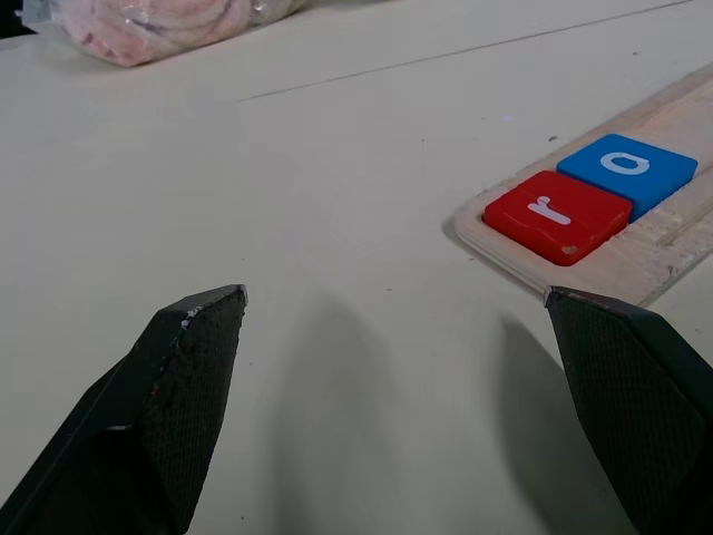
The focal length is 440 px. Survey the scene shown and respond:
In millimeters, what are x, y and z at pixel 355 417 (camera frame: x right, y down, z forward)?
(0, 35, 104)

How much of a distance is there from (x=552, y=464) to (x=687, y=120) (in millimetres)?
161

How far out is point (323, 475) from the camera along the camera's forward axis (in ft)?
0.31

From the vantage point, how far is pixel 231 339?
91mm

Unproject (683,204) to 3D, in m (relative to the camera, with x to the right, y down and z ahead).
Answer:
(0.104, -0.021, 0.136)

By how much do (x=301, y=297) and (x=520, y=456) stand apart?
7.5 cm

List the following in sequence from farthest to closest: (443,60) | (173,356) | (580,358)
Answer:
(443,60), (580,358), (173,356)

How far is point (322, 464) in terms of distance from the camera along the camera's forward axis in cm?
9.7

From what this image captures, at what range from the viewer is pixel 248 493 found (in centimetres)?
9.4

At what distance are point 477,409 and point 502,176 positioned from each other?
9.7 centimetres

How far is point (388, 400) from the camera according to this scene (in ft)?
0.35

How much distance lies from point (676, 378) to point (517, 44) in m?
0.26

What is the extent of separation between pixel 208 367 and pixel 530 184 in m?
0.12

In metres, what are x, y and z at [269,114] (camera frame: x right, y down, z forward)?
(-0.048, -0.087, 0.243)

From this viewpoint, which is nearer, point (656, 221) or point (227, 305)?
point (227, 305)

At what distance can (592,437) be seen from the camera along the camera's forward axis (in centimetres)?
8.2

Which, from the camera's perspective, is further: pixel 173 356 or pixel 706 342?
pixel 706 342

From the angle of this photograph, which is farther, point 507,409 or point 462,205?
point 462,205

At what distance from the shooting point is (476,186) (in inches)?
6.38

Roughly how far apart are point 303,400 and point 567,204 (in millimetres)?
99

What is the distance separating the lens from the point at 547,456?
3.55 inches

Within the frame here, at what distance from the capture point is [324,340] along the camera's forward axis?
12.3cm

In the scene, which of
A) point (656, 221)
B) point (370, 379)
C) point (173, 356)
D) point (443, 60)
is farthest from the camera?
point (443, 60)
